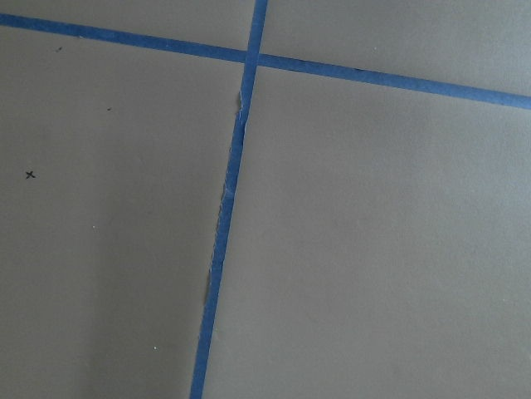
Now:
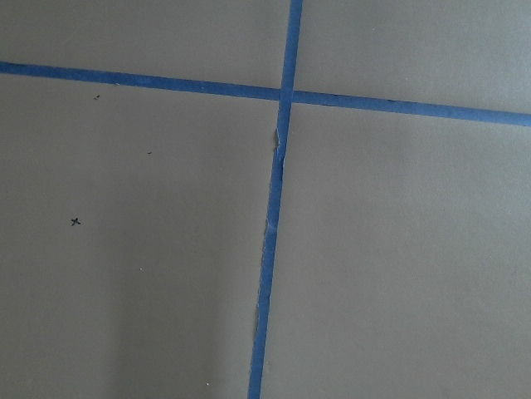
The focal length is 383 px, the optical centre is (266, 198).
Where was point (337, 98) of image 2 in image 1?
[303, 64]
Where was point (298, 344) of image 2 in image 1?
[249, 312]
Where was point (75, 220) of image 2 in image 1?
[30, 173]
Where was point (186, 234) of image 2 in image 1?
[141, 194]
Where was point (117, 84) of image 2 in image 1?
[80, 37]
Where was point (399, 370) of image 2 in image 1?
[351, 345]
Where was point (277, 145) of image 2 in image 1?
[240, 109]
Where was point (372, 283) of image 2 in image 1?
[329, 254]
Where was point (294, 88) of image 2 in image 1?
[261, 51]
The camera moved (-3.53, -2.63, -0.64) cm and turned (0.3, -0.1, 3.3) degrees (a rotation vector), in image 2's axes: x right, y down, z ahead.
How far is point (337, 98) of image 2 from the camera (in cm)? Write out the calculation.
Match in image 1: (303, 64)
Lens distortion: small
Without the rotation = (303, 64) rotated by (-0.3, 0.1, -3.3) degrees = (296, 64)
Disparity in x = 296 - 337 = -41 px
Pixels from centre = 296 - 266 = 30 px
Depth = (focal length * move right - pixels from centre * move ahead) / disparity = (383 * (-3.53) - 30 * (-0.64)) / (-41) = (-1351.99 - (-19.2)) / (-41) = -1332.79 / (-41) = 32.5 cm
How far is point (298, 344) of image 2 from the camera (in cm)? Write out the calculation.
Match in image 1: (249, 312)
Lens distortion: small
Without the rotation = (249, 312) rotated by (-0.3, 0.1, -3.3) degrees = (256, 315)
Disparity in x = 256 - 298 = -42 px
Pixels from centre = 256 - 266 = -10 px
Depth = (focal length * move right - pixels from centre * move ahead) / disparity = (383 * (-3.53) - (-10) * (-0.64)) / (-42) = (-1351.99 - 6.4) / (-42) = -1358.39 / (-42) = 32.3 cm
